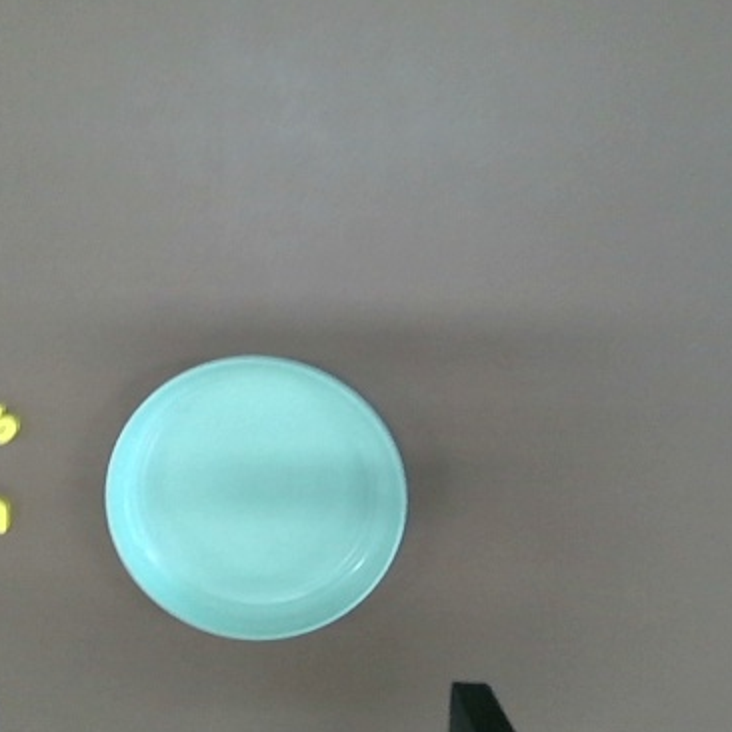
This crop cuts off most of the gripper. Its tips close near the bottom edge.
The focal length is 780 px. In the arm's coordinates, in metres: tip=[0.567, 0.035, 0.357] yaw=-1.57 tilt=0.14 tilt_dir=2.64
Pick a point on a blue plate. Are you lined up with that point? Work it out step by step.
Blue plate: at (257, 477)
Where the gripper would land: (294, 385)
Error right in the image ≈ -0.026 m
Error up in the image ≈ -0.065 m
Image right, in the arm's axes = (cos(yaw), sin(yaw)) = (cos(-1.57), sin(-1.57)) = (0.001, -1.000)
Image up, in the arm's axes = (-sin(yaw), cos(yaw)) = (1.000, 0.001)
Move = error right × image right + error up × image up = -0.026 × (0.001, -1.000) + (-0.065) × (1.000, 0.001) = (-0.065, 0.026) m
Target = tip + move = (0.567, 0.035) + (-0.065, 0.026) = (0.502, 0.061) m
Length of the move = √((-0.065)² + 0.026²) = 0.070 m
Lined up (within 0.02 m)? 0.070 ≥ 0.02, so no
